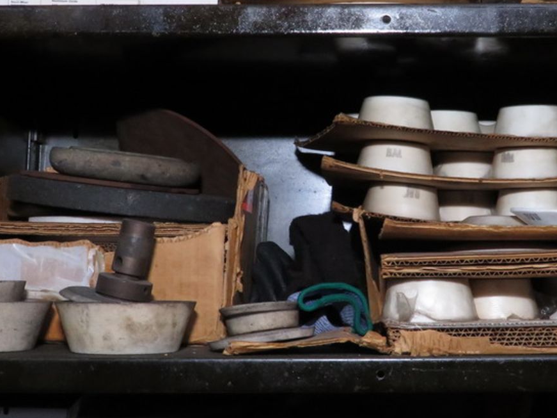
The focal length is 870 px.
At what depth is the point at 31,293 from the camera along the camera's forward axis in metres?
1.17

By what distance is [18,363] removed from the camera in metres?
1.04

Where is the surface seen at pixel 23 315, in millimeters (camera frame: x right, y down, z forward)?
(-307, 128, 1084)

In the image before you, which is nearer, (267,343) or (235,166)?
(267,343)

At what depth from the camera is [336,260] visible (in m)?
1.25

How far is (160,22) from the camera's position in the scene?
1043mm

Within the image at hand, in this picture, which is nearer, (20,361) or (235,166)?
(20,361)

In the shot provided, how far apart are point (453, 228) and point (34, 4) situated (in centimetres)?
60

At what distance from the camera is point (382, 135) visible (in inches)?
45.4

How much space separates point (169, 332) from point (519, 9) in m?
0.57

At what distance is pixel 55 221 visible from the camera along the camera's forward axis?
118cm

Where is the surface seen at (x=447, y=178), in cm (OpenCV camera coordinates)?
(22, -4, 111)

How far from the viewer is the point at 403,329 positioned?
101cm

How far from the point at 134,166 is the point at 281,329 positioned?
325mm

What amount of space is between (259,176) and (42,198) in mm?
317

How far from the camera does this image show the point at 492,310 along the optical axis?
111cm

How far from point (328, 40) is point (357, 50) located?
0.11 m

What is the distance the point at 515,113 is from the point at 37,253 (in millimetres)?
674

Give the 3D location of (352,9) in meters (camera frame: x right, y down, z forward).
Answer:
(0.09, -0.24, 1.01)

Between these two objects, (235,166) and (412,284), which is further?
(235,166)

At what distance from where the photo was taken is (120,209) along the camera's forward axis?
118cm
